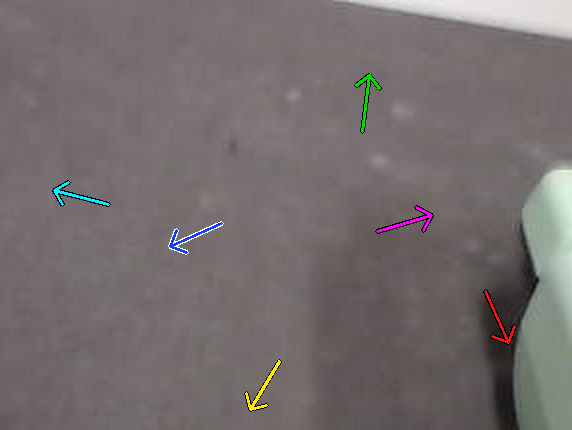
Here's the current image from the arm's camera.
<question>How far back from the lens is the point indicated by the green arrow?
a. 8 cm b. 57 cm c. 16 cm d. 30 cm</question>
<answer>b</answer>
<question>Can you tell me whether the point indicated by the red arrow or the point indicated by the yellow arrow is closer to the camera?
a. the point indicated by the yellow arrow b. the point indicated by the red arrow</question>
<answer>a</answer>
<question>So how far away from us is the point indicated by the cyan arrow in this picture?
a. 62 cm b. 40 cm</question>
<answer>b</answer>
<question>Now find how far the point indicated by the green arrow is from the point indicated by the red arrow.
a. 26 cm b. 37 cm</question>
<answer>a</answer>
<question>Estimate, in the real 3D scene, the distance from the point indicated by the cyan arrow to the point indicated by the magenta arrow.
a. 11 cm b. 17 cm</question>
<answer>b</answer>
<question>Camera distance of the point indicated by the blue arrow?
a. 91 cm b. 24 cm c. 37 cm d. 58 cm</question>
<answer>c</answer>
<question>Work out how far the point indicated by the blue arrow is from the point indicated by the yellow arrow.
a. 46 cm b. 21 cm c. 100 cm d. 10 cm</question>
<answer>d</answer>
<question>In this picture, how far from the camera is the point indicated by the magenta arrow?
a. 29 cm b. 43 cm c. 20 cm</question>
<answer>b</answer>
